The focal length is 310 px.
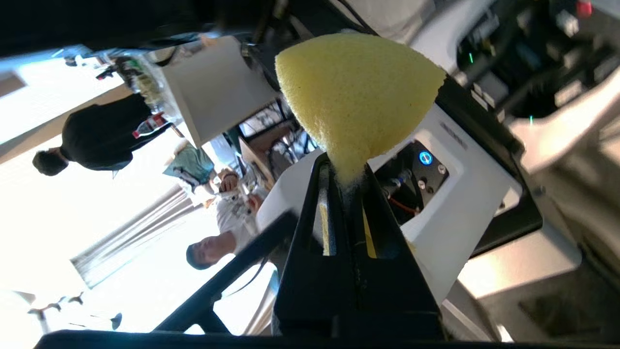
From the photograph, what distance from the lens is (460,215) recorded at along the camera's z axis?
29.2 centimetres

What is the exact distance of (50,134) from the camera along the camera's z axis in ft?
9.928

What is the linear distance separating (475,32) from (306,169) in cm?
87.8

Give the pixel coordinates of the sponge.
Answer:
[359, 92]

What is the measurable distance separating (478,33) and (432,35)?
5.23 inches

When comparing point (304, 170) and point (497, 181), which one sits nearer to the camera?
point (304, 170)

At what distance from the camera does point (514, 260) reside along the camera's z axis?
14.24 inches

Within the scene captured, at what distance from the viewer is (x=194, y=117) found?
63.75 inches

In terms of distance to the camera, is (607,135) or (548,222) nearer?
(548,222)

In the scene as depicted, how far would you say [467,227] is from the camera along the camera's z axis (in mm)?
289

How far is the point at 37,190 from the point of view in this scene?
2931 millimetres

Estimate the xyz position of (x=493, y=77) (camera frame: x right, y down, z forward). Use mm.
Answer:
(489, -264, 826)

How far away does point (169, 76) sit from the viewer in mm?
1231

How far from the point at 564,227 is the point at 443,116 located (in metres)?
0.168

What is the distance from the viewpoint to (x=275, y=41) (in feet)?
1.511

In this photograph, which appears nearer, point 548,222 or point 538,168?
point 548,222

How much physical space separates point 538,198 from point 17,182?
12.687 ft

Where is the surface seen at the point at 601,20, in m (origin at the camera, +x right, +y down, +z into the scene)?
(0.647, -0.346, 0.689)
